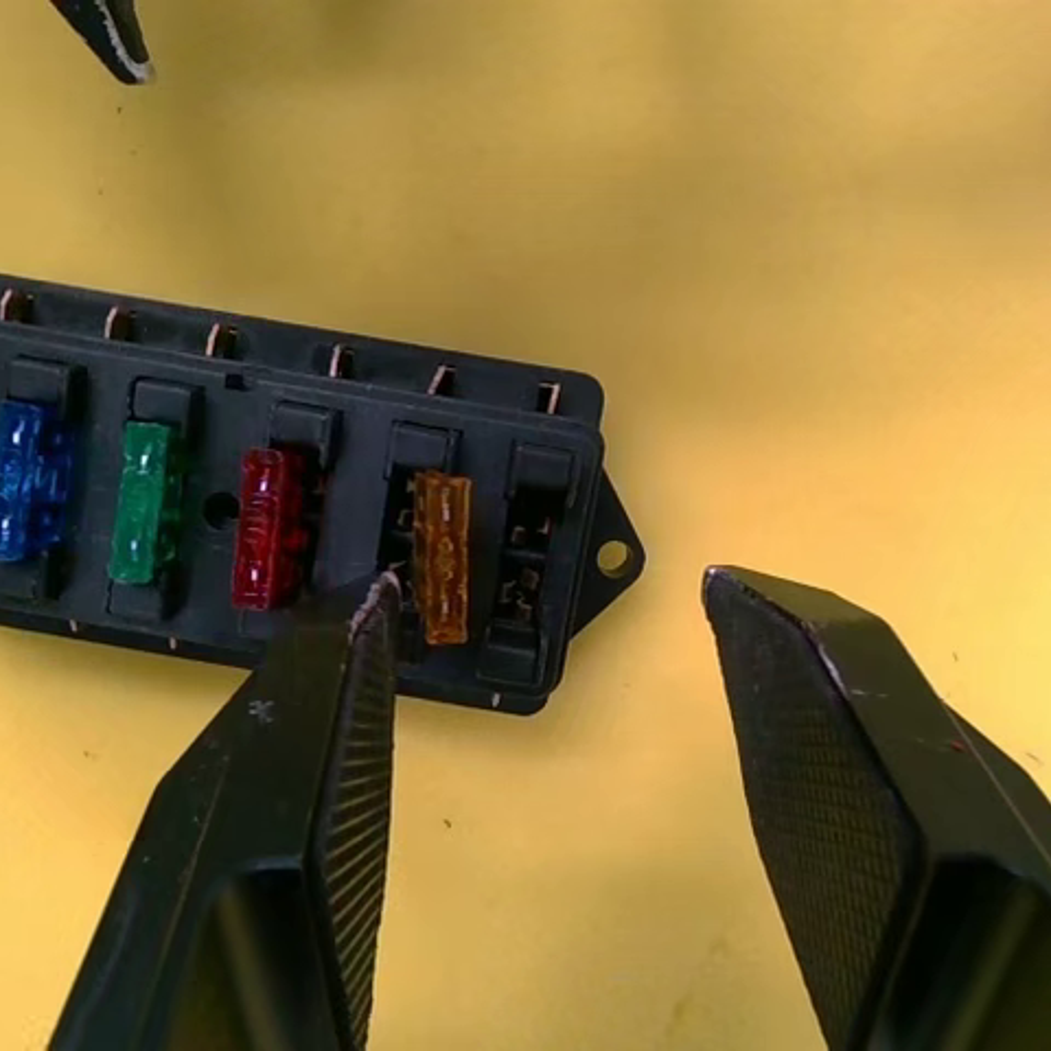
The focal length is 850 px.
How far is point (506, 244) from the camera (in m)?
0.136
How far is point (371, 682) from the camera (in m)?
0.078
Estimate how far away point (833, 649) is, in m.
0.073
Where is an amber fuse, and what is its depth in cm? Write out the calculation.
Position in the image: (441, 557)
Opposite edges: (442, 474), (442, 644)
Size in pixels = 644 − 474 = 170 px
Physical size ≈ 2.3 cm
Depth = focal length × physical size / size in pixels = 850 × 2.3 / 170 = 11.5 cm
